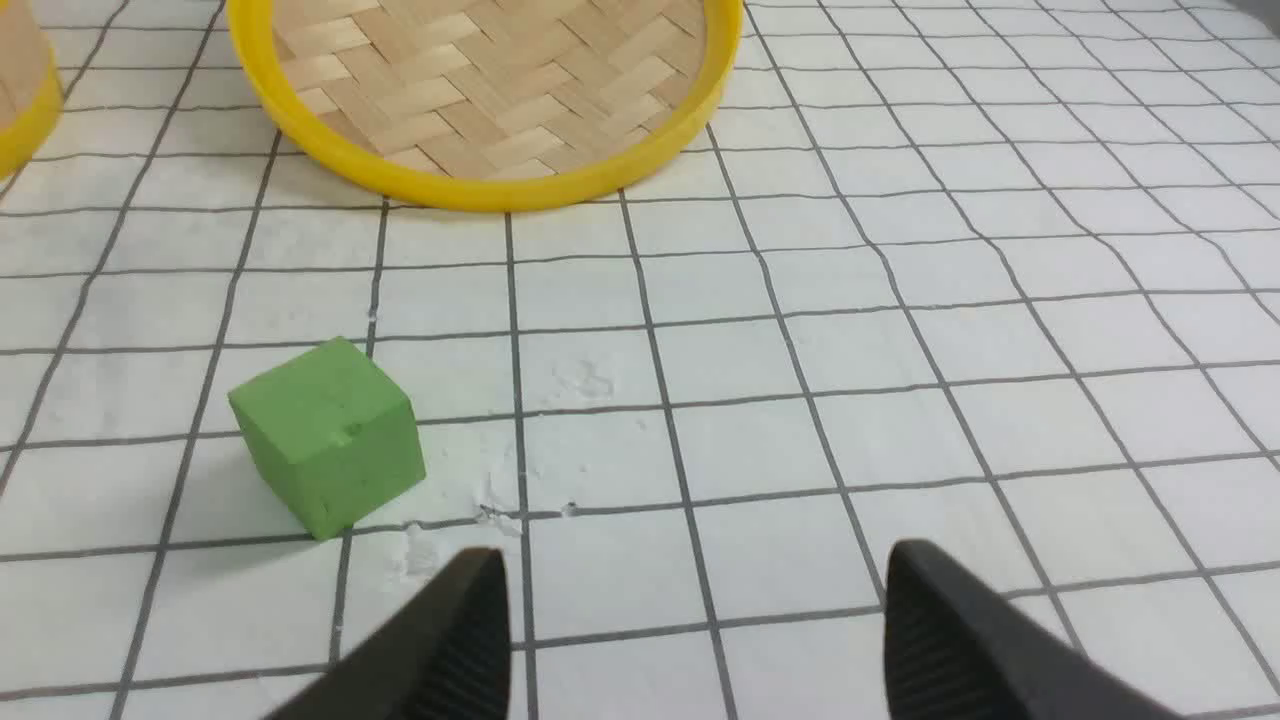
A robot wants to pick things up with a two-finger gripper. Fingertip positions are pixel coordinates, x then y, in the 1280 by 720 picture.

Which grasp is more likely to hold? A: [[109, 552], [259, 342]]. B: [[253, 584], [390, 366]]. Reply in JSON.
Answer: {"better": "B", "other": "misses"}

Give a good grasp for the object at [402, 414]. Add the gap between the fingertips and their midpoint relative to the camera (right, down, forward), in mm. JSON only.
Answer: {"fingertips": [[244, 529], [417, 403]], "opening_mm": 58, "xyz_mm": [-89, 24, 252]}

